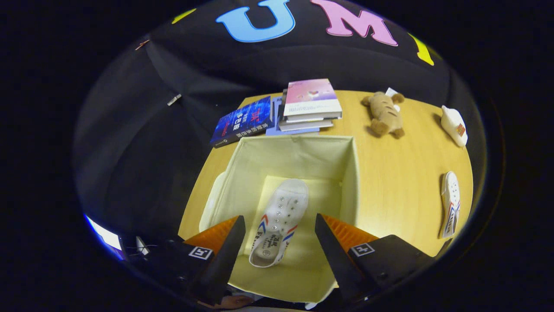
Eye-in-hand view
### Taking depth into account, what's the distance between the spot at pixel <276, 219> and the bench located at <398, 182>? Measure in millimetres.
Approximately 322 mm.

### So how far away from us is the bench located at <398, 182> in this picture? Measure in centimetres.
Approximately 27.0 cm.

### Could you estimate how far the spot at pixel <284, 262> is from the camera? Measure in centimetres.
Approximately 22.8 cm.

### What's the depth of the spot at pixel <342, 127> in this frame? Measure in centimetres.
Approximately 42.7 cm.

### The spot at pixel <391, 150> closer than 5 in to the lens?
No.

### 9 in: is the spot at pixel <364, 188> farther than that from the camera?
Yes.

